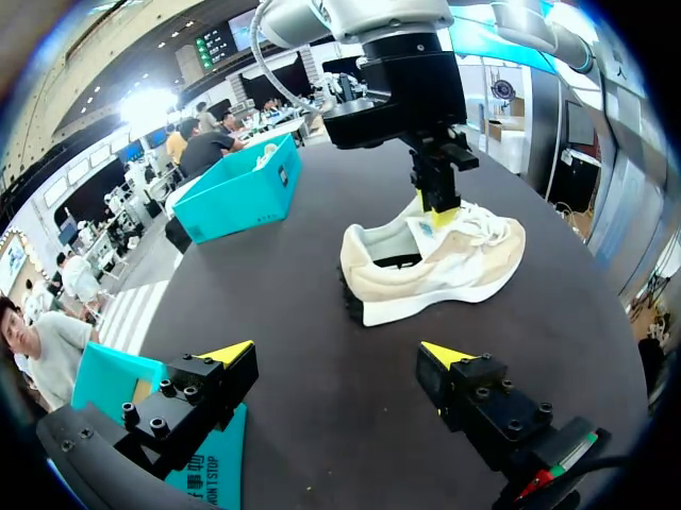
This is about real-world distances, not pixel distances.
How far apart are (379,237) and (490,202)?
31.5 cm

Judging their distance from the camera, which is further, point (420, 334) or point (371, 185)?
point (371, 185)

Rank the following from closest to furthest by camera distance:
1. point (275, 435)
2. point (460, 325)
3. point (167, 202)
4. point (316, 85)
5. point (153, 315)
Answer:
point (275, 435) → point (460, 325) → point (153, 315) → point (167, 202) → point (316, 85)

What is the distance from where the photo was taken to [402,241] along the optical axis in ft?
0.948

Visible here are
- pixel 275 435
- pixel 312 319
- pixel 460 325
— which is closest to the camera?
pixel 275 435

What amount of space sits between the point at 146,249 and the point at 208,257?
391.9 centimetres

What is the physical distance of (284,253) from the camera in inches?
16.95

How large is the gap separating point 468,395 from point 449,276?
0.629 feet

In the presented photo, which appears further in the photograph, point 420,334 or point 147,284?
point 147,284

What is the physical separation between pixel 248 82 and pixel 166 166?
3187mm

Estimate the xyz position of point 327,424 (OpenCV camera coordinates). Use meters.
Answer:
(-0.012, 0.182, 0.202)

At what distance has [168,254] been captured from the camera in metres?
2.383

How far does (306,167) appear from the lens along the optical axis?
75.5 centimetres

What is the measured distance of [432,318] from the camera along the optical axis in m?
0.266

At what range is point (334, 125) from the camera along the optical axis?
139mm

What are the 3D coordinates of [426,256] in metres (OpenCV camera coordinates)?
(0.090, -0.004, 0.217)

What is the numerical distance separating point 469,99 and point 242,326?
268.6cm

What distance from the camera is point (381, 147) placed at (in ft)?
2.440

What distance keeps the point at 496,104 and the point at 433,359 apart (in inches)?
115.77

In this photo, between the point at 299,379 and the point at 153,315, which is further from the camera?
the point at 153,315

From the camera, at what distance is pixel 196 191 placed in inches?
22.76

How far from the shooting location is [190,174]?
1.457 metres

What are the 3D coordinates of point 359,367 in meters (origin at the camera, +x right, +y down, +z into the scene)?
(0.025, 0.126, 0.245)
